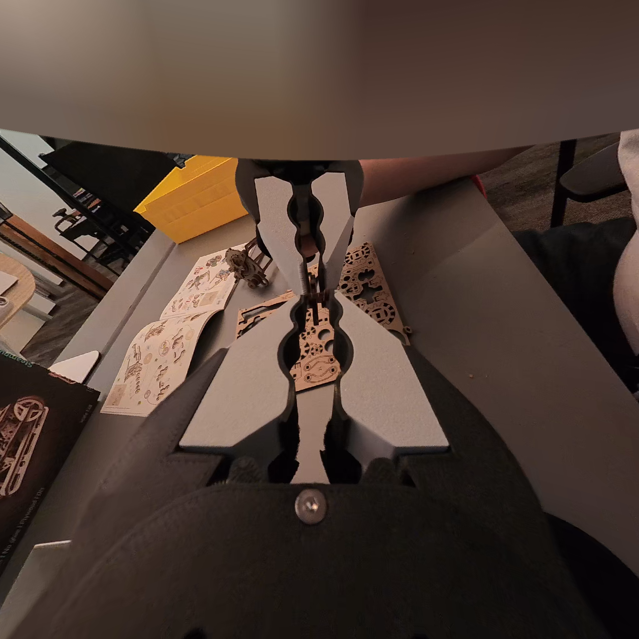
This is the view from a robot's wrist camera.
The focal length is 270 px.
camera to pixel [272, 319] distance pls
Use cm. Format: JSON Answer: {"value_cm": 11.0}
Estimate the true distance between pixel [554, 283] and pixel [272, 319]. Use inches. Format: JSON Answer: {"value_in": 14.6}
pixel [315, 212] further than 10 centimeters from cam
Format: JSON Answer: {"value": true}
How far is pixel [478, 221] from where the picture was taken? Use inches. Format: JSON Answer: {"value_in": 10.5}
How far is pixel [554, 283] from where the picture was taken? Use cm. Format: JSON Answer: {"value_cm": 32.2}
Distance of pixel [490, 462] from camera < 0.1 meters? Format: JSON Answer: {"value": true}
